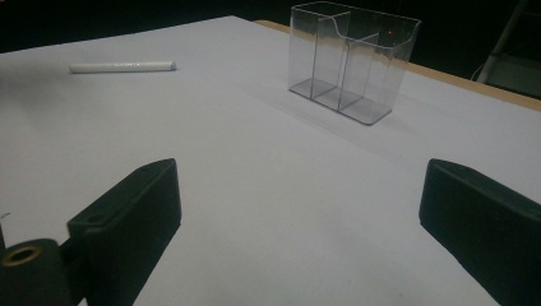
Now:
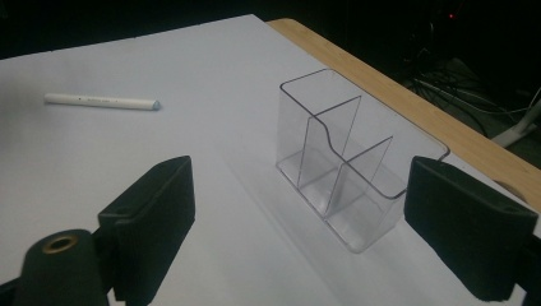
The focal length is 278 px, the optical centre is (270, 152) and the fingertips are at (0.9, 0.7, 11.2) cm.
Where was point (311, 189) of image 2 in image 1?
[324, 98]
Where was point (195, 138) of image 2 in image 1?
[215, 82]
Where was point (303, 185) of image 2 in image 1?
[316, 96]
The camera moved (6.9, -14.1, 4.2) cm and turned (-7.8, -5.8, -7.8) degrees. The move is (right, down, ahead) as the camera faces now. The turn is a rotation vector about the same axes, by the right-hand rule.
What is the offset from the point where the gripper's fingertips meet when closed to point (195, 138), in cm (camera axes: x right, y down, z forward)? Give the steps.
Match in image 1: (215, 82)
Lens distortion: small
With the camera's turn undone = (215, 82) rotated by (7.8, 5.8, 7.8) degrees = (255, 36)
Disparity in y = 36 - 138 = -102 px
Pixels from centre = 36 - 152 = -116 px
Depth = (focal length · move down - pixels from centre · move ahead) / disparity = (278 · (-14.1) - (-116) · 4.2) / (-102) = (-3919.8 - (-487.2)) / (-102) = -3432.6 / (-102) = 33.7 cm
Right of the camera = (x - centre x) · depth / focal length = (195 - 270) · 33.7 / 278 = -9.1 cm
Down from the camera = (y - centre y) · depth / focal length = (138 - 152) · 33.7 / 278 = -1.7 cm
Offset = (right, down, depth) - fingertips = (-9.1, -1.7, 33.7) - (0.9, 0.7, 11.2) = (-10.0, -2.4, 22.5) cm
Between the fingers? no
